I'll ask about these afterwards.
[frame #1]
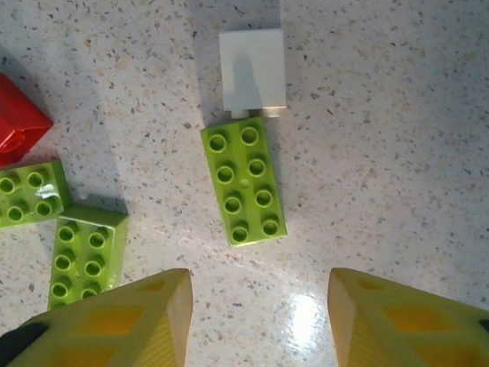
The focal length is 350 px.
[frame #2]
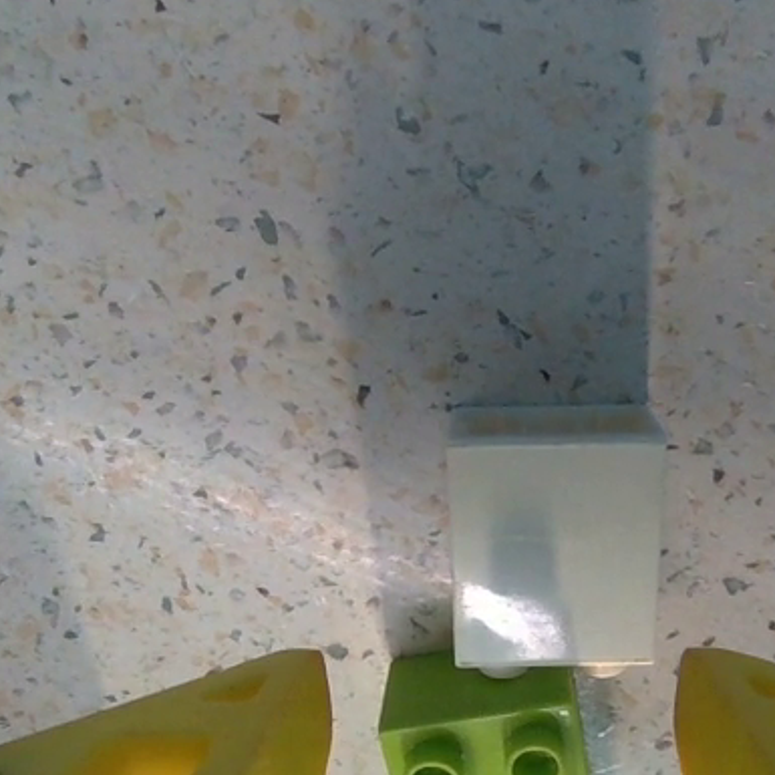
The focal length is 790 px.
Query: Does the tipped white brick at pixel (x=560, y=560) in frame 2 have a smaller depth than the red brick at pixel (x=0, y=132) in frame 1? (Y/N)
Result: Y
